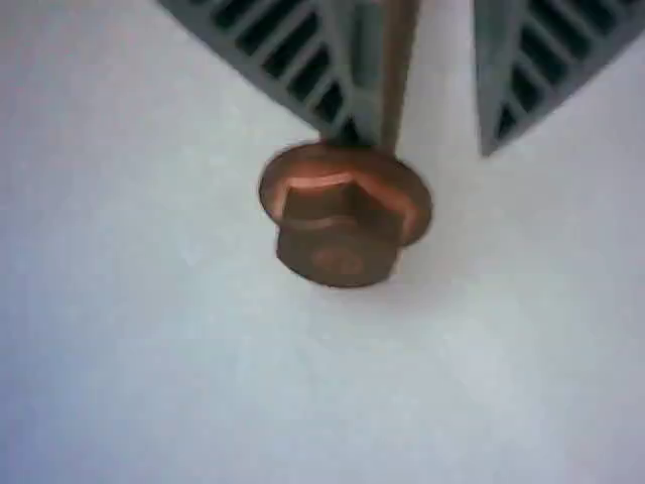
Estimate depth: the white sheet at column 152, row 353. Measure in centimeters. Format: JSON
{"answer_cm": 15.4}
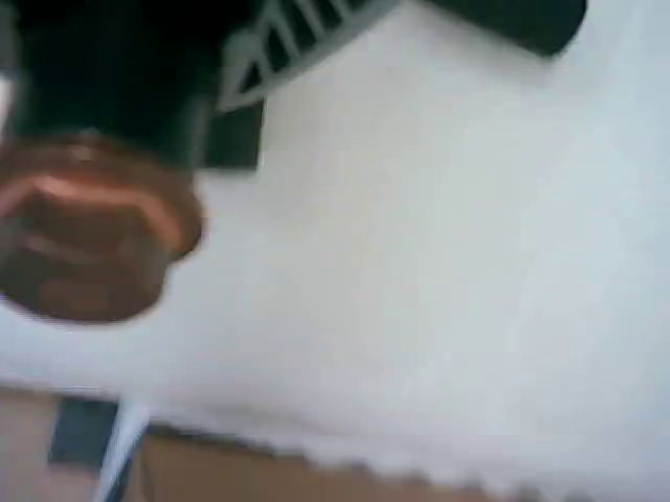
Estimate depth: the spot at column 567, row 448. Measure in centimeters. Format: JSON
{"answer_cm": 21.6}
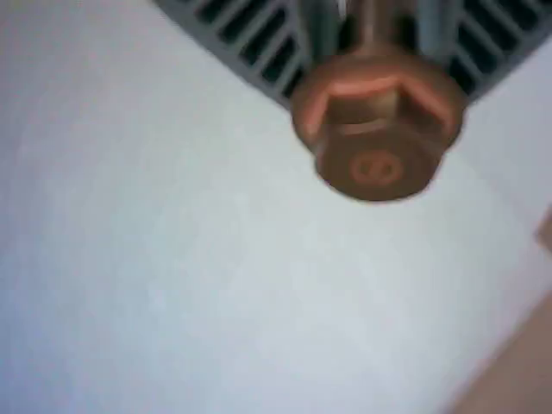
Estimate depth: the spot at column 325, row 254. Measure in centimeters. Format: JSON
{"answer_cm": 27.4}
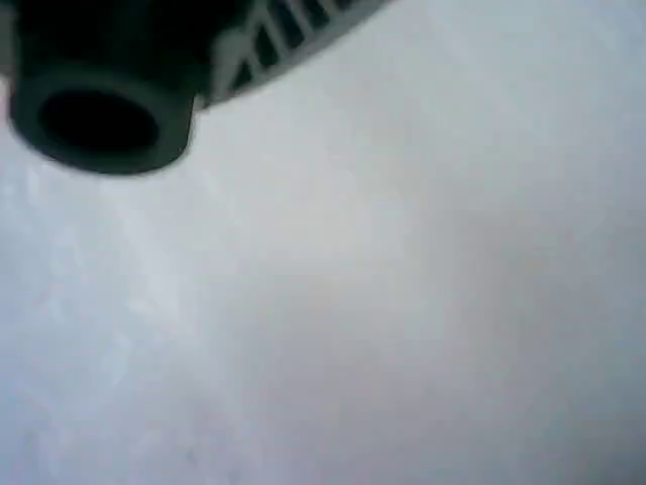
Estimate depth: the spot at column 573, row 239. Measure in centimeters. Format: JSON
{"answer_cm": 19.7}
